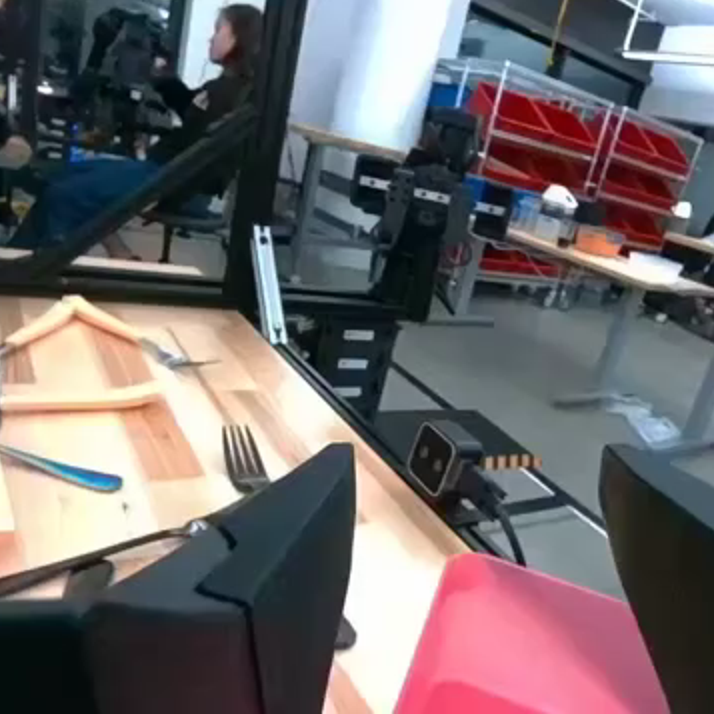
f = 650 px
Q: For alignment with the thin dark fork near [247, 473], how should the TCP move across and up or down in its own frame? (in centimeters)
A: 12.7 cm to the left, then 16.2 cm down
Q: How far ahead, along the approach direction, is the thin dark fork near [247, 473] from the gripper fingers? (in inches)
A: roughly 11.1 in
